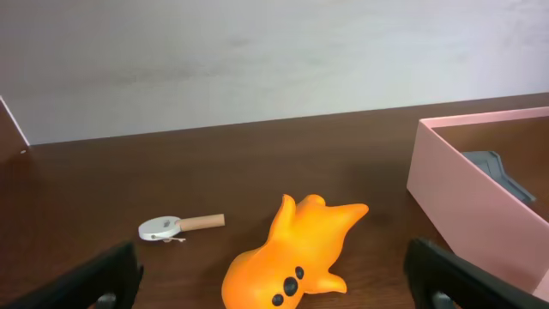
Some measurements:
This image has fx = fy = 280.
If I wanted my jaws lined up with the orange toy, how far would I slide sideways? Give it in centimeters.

Right by 0.2cm

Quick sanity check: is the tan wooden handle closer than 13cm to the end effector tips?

Nope

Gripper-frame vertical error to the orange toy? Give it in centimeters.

Down by 10.2cm

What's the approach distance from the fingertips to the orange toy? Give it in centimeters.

8.2cm

